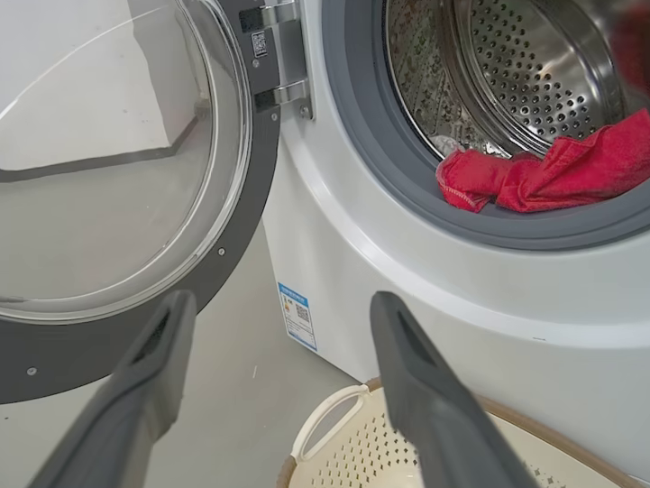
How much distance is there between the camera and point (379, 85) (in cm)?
48.2

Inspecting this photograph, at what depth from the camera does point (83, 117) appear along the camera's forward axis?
0.350 meters

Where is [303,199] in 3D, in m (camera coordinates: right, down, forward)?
(-0.028, -0.053, 0.531)

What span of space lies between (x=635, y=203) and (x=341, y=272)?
0.985 ft

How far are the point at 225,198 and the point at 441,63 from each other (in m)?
0.445

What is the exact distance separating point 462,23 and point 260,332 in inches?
23.42

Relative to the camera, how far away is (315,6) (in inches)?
16.70

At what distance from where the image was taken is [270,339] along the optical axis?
2.528 feet

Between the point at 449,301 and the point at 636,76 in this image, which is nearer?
the point at 449,301

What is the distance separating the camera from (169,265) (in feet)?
1.358

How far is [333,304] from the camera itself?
0.585 m

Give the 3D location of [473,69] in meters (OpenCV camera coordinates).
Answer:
(0.227, -0.270, 0.733)

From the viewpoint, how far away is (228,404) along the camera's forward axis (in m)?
0.654

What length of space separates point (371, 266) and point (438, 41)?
0.409 metres

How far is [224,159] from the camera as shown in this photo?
0.442m

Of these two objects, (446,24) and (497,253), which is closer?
(497,253)

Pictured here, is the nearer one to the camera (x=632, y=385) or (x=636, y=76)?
(x=632, y=385)

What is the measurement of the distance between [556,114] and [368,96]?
0.357 meters

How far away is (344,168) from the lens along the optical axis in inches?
19.24

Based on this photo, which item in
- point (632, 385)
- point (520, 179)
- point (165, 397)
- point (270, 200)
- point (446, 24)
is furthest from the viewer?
point (446, 24)

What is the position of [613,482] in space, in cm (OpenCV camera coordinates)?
(24.1, 20.0, 38.4)

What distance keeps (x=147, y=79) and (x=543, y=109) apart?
0.560m

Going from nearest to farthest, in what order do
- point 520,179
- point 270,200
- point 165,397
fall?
1. point 165,397
2. point 520,179
3. point 270,200
